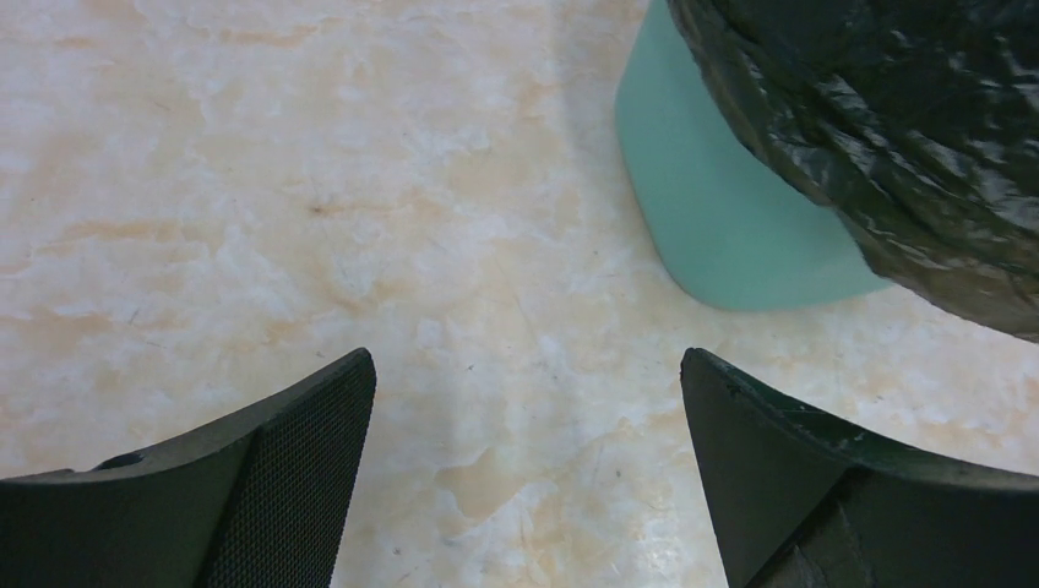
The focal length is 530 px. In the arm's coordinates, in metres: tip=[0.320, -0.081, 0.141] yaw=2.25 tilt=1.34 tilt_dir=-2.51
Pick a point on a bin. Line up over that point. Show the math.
Bin: pixel (723, 208)
Spot straight below the gripper: (483, 445)
Error right in the image ≈ 0.100 m
Error up in the image ≈ 0.095 m
Image right, in the arm's axes = (cos(yaw), sin(yaw)) = (cos(2.25), sin(2.25)) = (-0.628, 0.778)
Image up, in the arm's axes = (-sin(yaw), cos(yaw)) = (-0.778, -0.628)
Move = error right × image right + error up × image up = 0.100 × (-0.628, 0.778) + 0.095 × (-0.778, -0.628) = (-0.137, 0.018) m
Goal = tip + move = (0.320, -0.081) + (-0.137, 0.018) = (0.183, -0.063) m
Distance to move = √((-0.137)² + 0.018²) = 0.138 m
Already lined up (within 0.02 m)? 0.138 ≥ 0.02, so no
